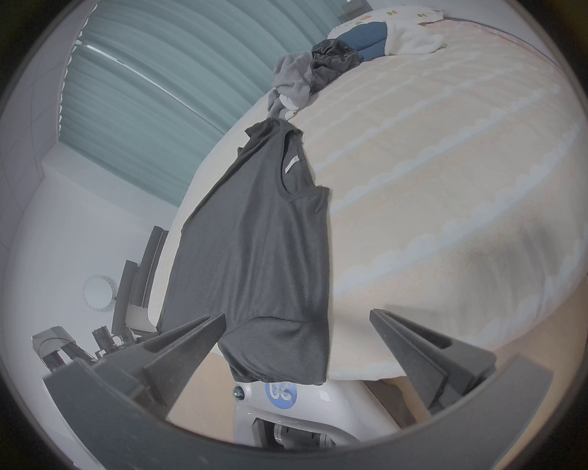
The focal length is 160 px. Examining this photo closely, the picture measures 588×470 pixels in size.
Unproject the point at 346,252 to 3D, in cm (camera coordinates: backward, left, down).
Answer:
(-13.5, -4.7, 1.5)

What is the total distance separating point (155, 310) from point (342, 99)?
3.299 ft

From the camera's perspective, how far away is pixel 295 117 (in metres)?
0.328

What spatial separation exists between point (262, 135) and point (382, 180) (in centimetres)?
33.1

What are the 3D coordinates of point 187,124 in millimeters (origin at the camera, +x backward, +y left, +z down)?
(-1261, 1114, -1164)

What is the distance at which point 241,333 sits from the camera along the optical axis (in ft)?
0.555

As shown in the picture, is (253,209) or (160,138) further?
(160,138)

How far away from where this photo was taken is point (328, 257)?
0.143 m

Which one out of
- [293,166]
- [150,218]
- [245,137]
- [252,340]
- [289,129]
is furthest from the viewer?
[150,218]

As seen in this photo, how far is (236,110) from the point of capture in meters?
1.247

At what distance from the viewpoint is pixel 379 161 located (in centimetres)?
14.6

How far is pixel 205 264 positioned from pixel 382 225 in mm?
331

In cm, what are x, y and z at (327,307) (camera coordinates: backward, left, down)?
(-12.5, -2.9, 6.0)

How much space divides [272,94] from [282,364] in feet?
2.052

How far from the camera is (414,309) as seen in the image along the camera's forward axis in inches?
3.36

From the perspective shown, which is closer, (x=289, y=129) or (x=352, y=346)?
(x=352, y=346)

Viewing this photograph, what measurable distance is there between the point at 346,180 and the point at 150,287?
8.490ft

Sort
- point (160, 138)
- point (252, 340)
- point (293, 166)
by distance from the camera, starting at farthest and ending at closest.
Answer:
1. point (160, 138)
2. point (293, 166)
3. point (252, 340)

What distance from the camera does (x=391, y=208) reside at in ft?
0.401

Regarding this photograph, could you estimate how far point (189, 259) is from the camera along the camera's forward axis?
1.306 ft

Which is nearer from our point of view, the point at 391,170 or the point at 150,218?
the point at 391,170

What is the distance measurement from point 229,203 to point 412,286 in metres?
0.356

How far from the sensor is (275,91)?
0.378 m
